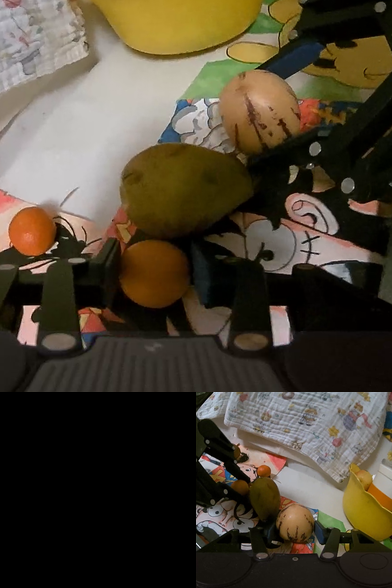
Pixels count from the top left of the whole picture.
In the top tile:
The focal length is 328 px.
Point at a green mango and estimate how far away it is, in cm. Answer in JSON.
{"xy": [183, 190], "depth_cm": 15.9}
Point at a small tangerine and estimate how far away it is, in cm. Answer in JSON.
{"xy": [32, 230], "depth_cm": 20.3}
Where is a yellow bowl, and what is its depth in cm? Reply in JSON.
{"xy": [183, 16], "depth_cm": 27.0}
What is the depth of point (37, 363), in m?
0.05
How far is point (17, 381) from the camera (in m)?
0.04
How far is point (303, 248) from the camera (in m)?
0.16
